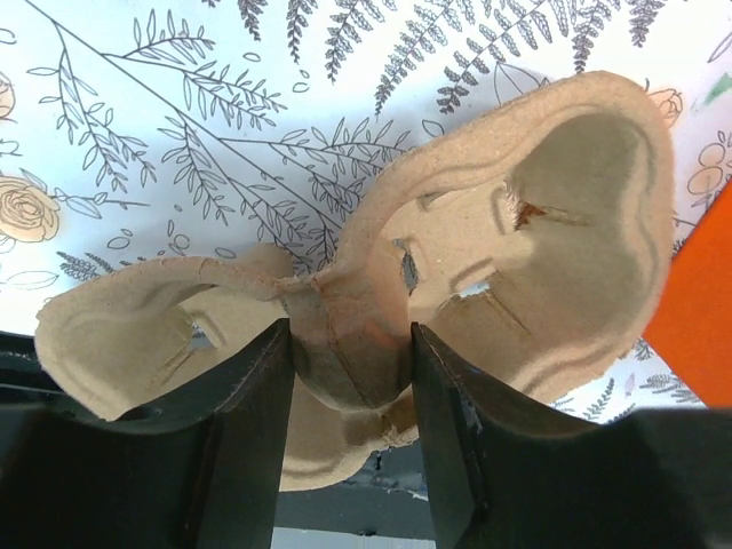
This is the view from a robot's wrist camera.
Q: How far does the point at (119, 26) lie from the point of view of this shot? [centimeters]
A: 13.0 centimeters
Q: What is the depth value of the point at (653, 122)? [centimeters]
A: 11.9 centimeters
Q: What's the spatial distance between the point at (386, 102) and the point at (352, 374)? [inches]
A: 3.5 inches
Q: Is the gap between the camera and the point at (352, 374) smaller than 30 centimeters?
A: yes
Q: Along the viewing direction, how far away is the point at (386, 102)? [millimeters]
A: 147 millimeters
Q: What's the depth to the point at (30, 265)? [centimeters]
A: 17.1 centimeters
